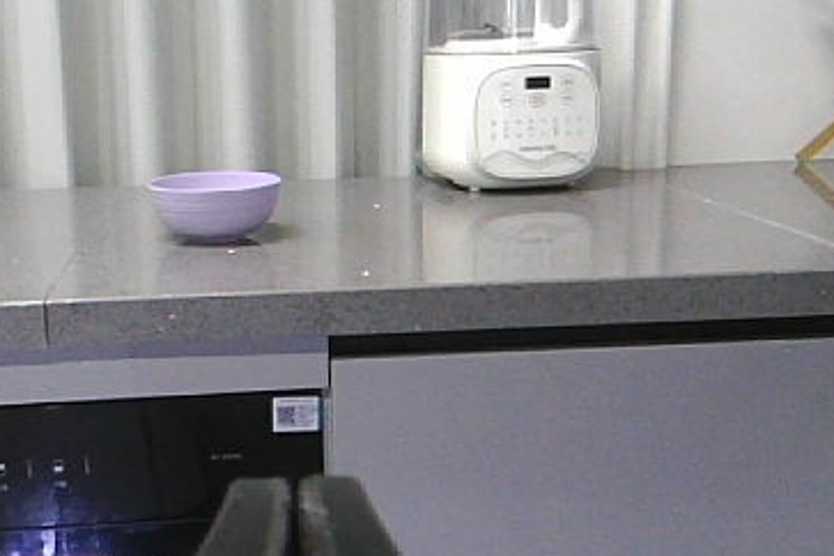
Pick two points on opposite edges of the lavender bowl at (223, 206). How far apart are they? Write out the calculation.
Actual size ≈ 10.9 cm
Endpoints: (157, 206), (272, 206)
Apparent size = 272 − 157 = 115 px
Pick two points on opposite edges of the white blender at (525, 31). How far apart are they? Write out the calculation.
Actual size ≈ 21.1 cm
Endpoints: (428, 31), (591, 31)
Apparent size = 591 − 428 = 163 px
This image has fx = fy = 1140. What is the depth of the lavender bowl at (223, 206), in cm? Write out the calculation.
Depth = focal length × actual size / apparent size = 1140 × 10.9 / 115 = 108.1 cm
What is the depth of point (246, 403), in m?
0.943
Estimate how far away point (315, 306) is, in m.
0.912
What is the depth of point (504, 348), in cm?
94.6
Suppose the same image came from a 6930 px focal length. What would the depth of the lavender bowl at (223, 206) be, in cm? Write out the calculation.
Depth = focal length × actual size / apparent size = 6930 × 10.9 / 115 = 656.8 cm
